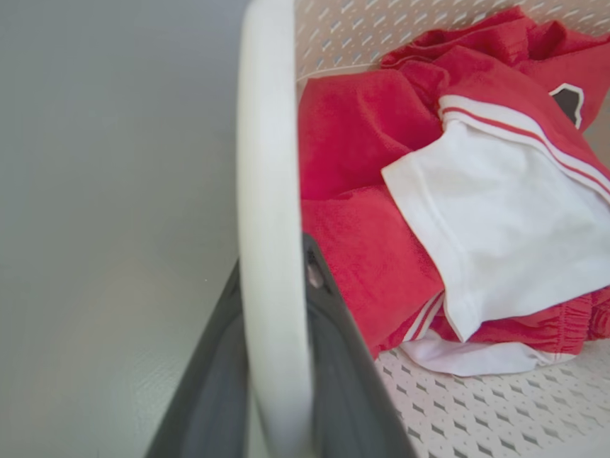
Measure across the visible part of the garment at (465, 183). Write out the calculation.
Real size ≈ 15.8 cm
Endpoints: (453, 32), (479, 339)
Size in the image = sqrt((479 - 453)^2 + (339 - 32)^2) = 308 px
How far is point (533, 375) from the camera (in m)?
0.17
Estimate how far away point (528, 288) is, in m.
0.17
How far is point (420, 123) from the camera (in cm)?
15.2
